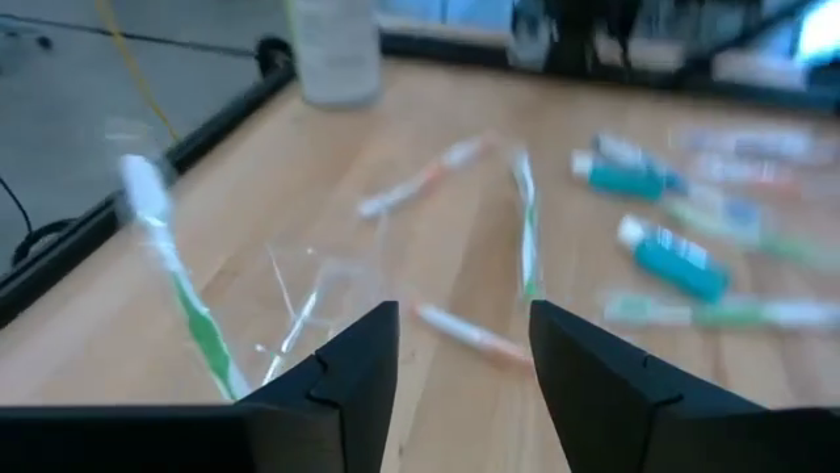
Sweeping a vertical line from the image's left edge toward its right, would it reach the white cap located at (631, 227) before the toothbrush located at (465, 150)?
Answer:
no
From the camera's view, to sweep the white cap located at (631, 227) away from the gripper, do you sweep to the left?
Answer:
no
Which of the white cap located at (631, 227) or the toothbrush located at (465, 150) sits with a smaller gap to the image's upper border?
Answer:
the toothbrush
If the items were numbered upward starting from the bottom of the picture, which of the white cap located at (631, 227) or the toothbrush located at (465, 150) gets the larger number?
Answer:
the toothbrush
